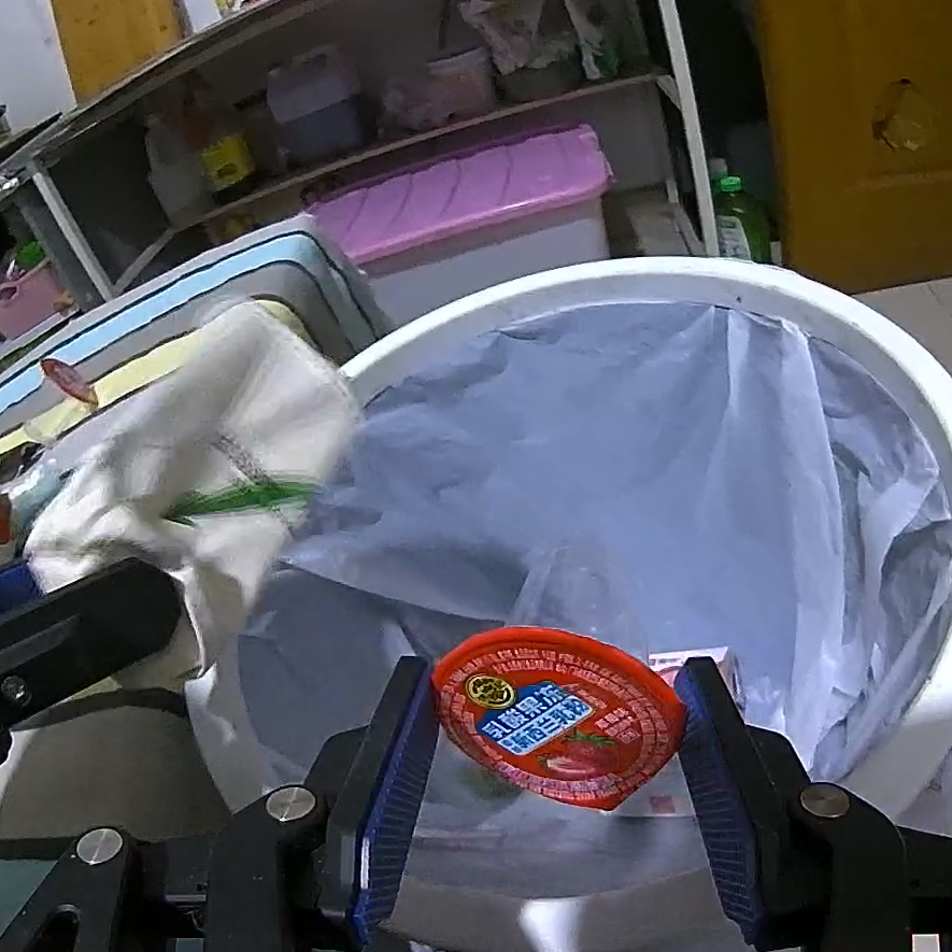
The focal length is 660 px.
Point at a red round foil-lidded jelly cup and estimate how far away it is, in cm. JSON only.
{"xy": [564, 713], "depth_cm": 11.0}
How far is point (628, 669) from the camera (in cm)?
10.0
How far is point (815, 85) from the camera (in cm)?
75.8
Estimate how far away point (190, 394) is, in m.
0.117
